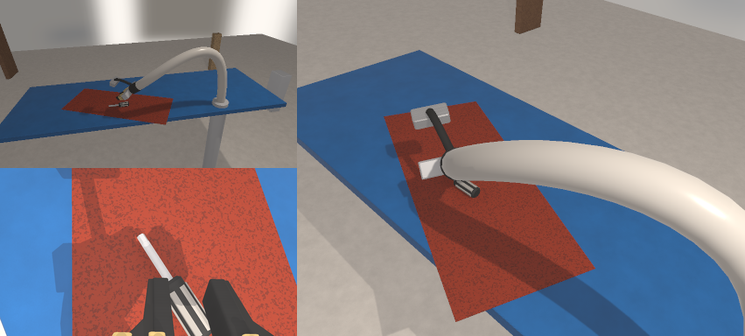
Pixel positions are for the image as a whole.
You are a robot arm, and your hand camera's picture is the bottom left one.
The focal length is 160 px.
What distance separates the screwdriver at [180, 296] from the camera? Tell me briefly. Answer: It's about 15.2 cm away.
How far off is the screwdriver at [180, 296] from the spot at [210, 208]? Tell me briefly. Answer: Just about 12.6 cm.
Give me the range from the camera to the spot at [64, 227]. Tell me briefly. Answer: Estimated at 18.3 cm.
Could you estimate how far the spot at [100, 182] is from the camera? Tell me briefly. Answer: The depth is 20.4 cm.
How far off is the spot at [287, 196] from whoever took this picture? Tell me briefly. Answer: Around 23.7 cm.
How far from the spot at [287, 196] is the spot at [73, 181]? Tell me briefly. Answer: Approximately 29.4 cm.
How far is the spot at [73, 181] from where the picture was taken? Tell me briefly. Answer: It's about 19.9 cm away.
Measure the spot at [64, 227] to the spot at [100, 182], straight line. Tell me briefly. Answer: I'd say 7.2 cm.
